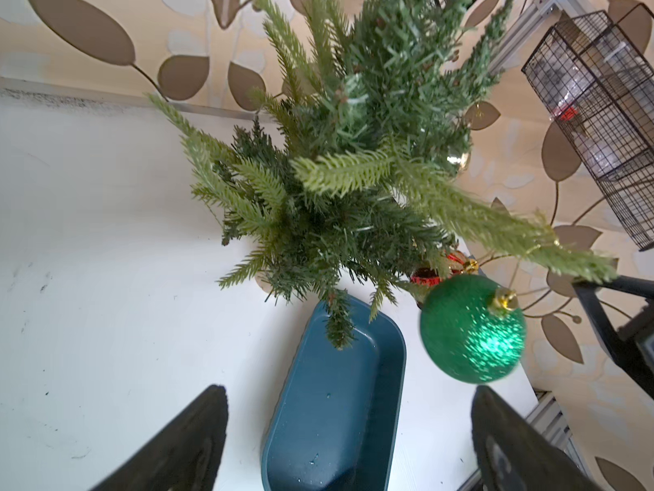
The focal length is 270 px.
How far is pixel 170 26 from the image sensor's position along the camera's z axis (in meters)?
0.424

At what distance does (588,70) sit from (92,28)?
713 millimetres

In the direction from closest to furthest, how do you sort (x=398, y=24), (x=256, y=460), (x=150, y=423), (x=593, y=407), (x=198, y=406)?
1. (x=198, y=406)
2. (x=398, y=24)
3. (x=150, y=423)
4. (x=256, y=460)
5. (x=593, y=407)

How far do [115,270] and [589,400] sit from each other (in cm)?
91.1

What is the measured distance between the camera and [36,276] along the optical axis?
13.31 inches

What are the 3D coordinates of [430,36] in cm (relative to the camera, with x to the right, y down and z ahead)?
(5.7, -10.7, 14.4)

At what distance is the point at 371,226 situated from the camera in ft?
0.716

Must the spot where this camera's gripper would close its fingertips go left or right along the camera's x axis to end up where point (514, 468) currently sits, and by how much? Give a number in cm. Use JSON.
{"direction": "right", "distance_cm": 4.0}

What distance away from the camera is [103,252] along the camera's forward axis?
1.223ft

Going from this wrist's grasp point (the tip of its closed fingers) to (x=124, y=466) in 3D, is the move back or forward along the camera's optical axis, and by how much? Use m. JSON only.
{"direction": "back", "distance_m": 0.028}

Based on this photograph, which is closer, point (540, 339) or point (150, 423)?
point (150, 423)

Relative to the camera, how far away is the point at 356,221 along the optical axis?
222 mm

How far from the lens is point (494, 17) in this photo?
5.62 inches

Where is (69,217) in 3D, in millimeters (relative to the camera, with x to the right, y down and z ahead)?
(-321, -33, 373)

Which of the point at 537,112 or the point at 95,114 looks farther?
the point at 537,112

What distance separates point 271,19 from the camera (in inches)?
6.41

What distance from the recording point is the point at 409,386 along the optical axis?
1.533ft

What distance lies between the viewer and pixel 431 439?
445 millimetres

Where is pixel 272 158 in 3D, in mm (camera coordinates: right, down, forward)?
(-43, -66, 227)

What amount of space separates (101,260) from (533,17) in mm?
888

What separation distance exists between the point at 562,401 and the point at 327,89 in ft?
2.734

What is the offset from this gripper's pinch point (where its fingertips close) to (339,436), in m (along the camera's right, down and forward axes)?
(0.011, 0.204, 0.295)

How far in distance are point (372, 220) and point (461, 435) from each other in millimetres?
459

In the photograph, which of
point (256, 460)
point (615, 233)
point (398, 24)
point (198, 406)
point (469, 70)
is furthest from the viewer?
point (615, 233)

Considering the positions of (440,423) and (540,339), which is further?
(540,339)

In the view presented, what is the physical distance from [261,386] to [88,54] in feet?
1.672

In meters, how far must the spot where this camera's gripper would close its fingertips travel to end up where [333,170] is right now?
0.080
